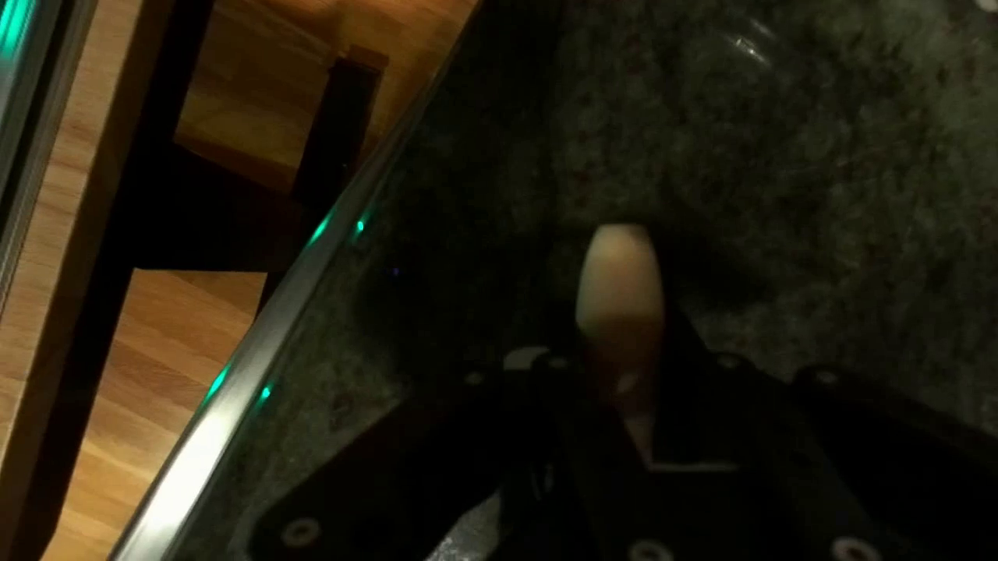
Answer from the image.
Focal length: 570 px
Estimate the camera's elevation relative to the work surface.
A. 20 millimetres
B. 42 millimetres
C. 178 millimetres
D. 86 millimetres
C
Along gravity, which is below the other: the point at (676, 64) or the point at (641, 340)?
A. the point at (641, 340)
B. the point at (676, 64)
B
